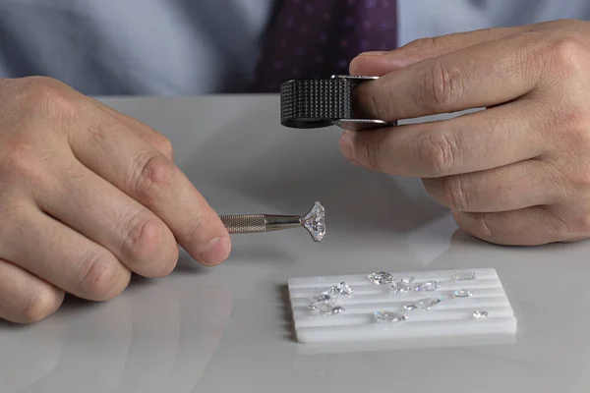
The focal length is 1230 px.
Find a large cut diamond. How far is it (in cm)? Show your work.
Location: (315, 221)
Edge pixels: (316, 202), (316, 241)
Size in the image = 241 - 202 = 39 px
Real size ≈ 1.4 cm
Depth = focal length · real size / size in the image = 1230 · 1.4 / 39 = 44.2 cm
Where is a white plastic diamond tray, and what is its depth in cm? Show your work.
Location: (400, 306)
Edge pixels: (292, 308), (508, 304)
Size in the image = √((508 - 292)² + (308 - 304)²) = 216 px
Real size ≈ 7.2 cm
Depth = focal length · real size / size in the image = 1230 · 7.2 / 216 = 41.0 cm
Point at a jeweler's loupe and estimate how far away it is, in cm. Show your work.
Location: (324, 104)
Edge pixels: (280, 99), (396, 122)
Size in the image = √((396 - 280)² + (122 - 99)²) = 118 px
Real size ≈ 4.2 cm
Depth = focal length · real size / size in the image = 1230 · 4.2 / 118 = 43.8 cm
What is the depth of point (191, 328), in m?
0.405
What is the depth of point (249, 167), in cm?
54.5
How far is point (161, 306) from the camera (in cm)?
42.0
